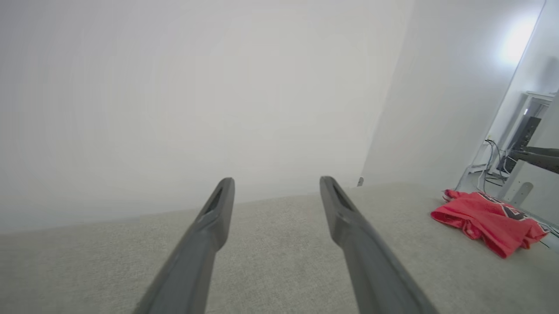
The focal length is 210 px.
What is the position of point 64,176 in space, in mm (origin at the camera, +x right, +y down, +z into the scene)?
(-359, 46, 349)

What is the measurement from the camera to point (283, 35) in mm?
438

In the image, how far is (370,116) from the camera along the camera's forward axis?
645mm

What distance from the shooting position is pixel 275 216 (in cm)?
34.2

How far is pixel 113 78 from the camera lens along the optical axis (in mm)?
335

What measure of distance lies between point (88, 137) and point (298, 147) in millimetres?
425

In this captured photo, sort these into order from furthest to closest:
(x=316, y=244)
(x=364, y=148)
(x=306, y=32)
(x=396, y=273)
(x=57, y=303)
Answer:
(x=364, y=148)
(x=306, y=32)
(x=316, y=244)
(x=57, y=303)
(x=396, y=273)

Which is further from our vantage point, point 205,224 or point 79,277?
point 79,277

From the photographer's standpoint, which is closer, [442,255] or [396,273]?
[396,273]

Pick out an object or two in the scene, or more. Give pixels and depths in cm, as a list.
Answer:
- garment (484,218): 36.1 cm

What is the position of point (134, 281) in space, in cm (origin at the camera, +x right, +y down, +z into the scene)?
(-14.6, 13.4, 21.3)

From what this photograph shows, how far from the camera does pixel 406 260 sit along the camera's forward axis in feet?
0.914

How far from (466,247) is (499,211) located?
0.483ft

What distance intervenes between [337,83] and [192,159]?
1.278ft

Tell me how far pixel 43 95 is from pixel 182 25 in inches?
9.14

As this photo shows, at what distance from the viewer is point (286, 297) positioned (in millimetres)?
214

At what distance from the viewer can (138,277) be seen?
0.218m

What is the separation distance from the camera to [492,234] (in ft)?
1.100
